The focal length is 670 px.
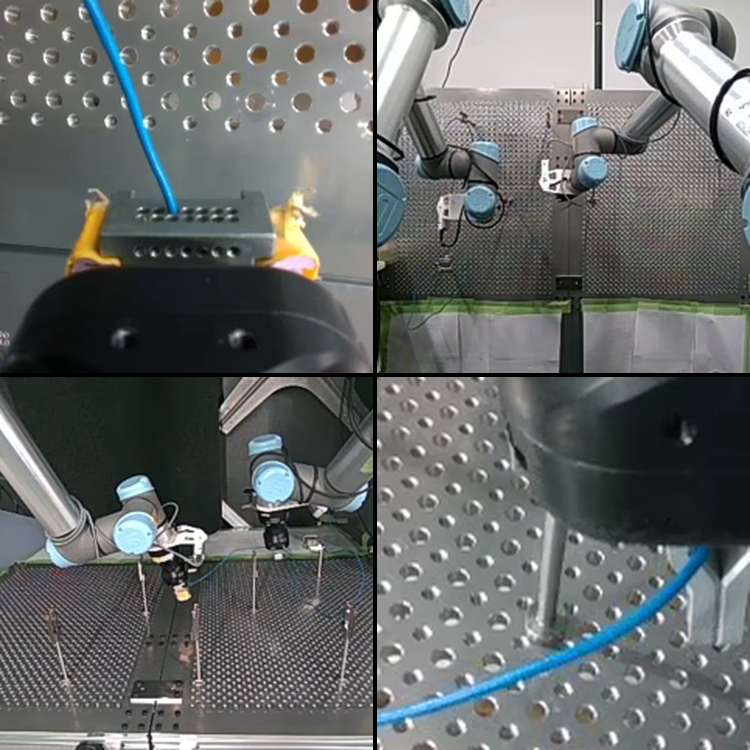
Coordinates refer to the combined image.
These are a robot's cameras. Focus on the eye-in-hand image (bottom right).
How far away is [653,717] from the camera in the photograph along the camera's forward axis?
0.280 m

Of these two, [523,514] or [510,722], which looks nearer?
[510,722]

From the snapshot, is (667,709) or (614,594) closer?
(667,709)

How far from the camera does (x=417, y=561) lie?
0.314m

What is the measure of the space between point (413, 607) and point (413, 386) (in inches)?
5.30

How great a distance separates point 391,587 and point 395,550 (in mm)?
21

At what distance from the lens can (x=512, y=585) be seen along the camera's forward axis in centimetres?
31.3

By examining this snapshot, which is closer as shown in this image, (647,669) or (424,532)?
(647,669)

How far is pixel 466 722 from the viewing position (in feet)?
0.897

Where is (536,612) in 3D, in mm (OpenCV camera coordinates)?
(-11, 21, 290)

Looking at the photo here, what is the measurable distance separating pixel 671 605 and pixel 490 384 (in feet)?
0.533

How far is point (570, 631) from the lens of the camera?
300 mm

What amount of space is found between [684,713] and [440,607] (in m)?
0.116

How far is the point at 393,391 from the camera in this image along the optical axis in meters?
0.374

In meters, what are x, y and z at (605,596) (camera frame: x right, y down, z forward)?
(0.019, 0.015, 0.311)

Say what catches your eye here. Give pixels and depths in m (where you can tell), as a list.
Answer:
- blue cable (470,693)
- thin post (550,576): 0.264 m

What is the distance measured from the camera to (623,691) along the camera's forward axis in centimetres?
28.6

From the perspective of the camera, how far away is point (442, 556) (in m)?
0.319
